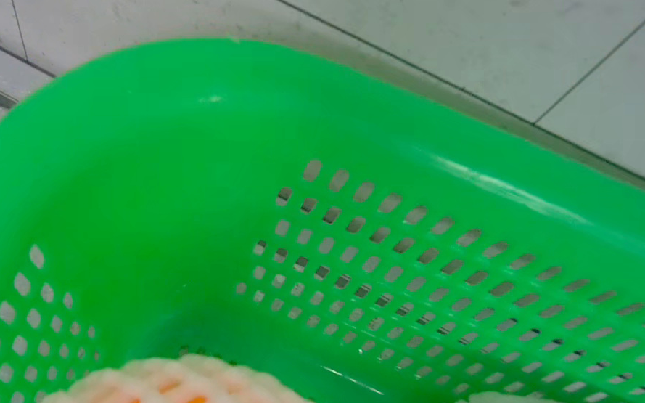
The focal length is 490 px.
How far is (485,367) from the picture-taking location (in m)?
0.174

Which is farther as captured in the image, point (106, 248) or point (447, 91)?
point (447, 91)

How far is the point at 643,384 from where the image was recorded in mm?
163

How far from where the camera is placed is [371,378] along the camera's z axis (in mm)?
188

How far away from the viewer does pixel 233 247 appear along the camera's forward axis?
156 millimetres

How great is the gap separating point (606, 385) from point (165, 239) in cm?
13.7

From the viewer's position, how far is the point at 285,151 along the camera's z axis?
13.1cm

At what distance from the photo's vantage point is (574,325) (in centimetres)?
15.4

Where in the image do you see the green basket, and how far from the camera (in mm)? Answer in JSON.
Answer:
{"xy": [189, 86], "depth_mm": 118}

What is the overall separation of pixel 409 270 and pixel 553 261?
0.111 feet

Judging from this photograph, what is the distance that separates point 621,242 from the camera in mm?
135

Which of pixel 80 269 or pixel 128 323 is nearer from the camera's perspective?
pixel 80 269

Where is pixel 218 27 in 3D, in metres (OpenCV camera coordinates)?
(-0.040, -0.059, 0.188)

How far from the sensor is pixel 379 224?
143mm

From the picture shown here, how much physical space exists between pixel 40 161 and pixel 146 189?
1.20 inches

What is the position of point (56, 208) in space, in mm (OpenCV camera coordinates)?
(-61, 1, 103)

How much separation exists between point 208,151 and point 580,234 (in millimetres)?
90

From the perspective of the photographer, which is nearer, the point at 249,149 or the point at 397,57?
the point at 249,149
